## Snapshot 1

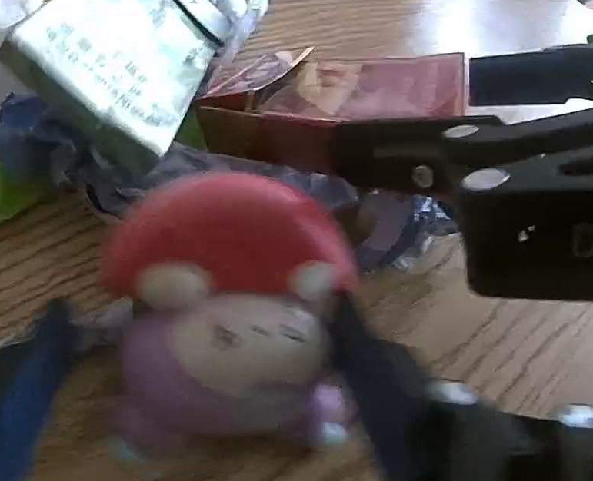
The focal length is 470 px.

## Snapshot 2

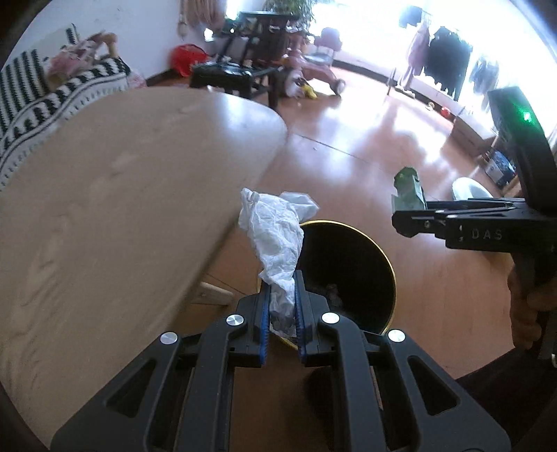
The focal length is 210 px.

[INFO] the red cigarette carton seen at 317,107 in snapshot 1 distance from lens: 146 mm
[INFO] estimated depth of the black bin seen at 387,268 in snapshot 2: 356 mm
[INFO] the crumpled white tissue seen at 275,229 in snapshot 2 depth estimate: 121 mm
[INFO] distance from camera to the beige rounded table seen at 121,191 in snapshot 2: 154 mm
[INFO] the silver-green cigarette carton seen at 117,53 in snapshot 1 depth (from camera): 127 mm
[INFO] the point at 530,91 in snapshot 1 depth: 151 mm
